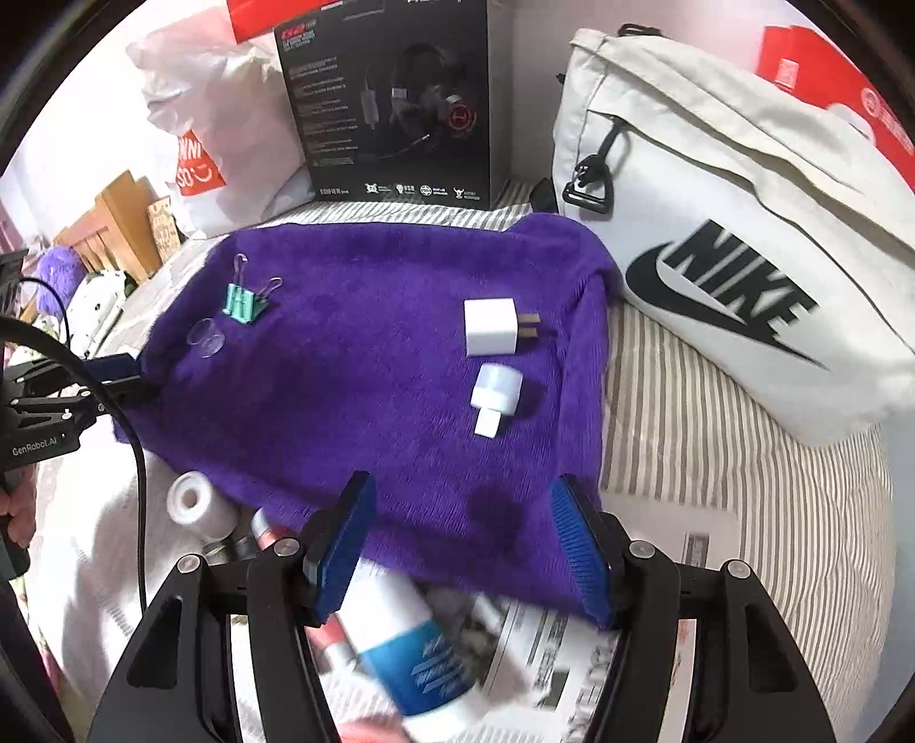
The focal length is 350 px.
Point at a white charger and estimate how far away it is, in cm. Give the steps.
Pixel: (489, 327)
Opposite edges: (501, 298), (502, 355)
Apparent span = √((502 − 501)² + (355 − 298)²) = 57 px
Actual span ≈ 3.3 cm
Depth = focal length × actual span / apparent span = 350 × 3.3 / 57 = 20.3 cm
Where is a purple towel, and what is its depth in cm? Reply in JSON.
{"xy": [366, 366], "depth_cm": 20.9}
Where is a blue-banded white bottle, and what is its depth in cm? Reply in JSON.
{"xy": [415, 646], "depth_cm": 10.4}
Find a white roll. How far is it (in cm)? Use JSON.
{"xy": [195, 506], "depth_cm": 12.8}
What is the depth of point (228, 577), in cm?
6.3
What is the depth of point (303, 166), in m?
0.32
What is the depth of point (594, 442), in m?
0.14
